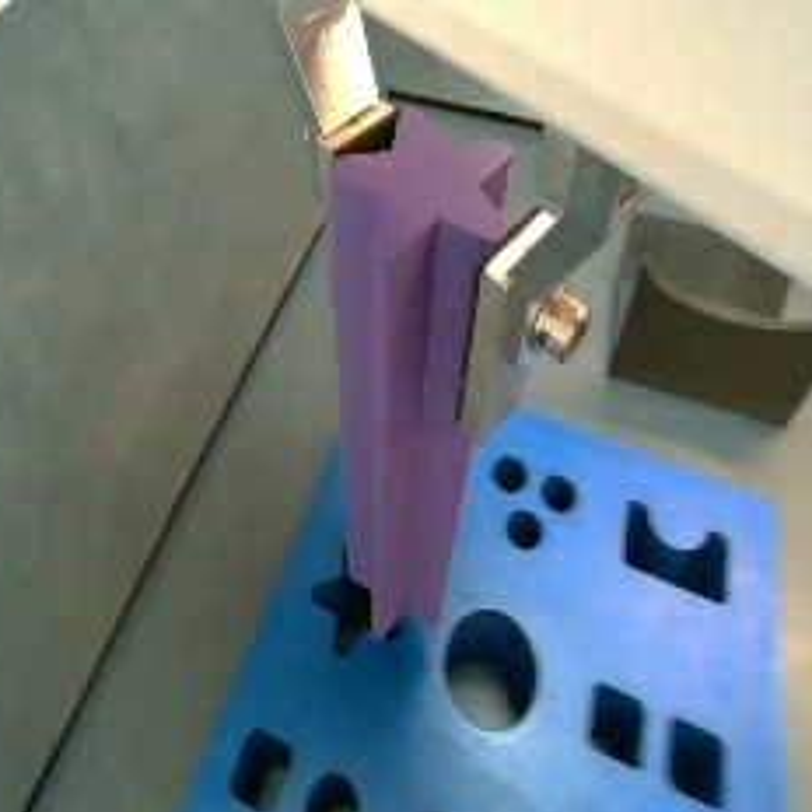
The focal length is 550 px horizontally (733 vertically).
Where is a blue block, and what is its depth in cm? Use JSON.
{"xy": [624, 603], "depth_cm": 26.2}
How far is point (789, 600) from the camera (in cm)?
31.2
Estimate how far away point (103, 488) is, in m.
0.313
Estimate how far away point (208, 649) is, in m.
0.308
